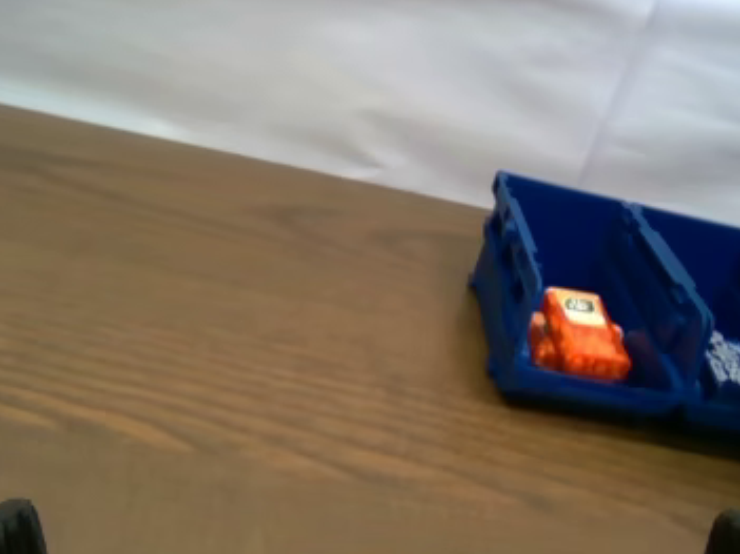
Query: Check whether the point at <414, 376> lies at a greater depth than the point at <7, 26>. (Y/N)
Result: N
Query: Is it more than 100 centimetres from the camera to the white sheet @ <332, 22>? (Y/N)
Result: N
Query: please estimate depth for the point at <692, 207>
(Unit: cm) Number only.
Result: 64.5
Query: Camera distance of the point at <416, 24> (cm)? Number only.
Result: 57.8
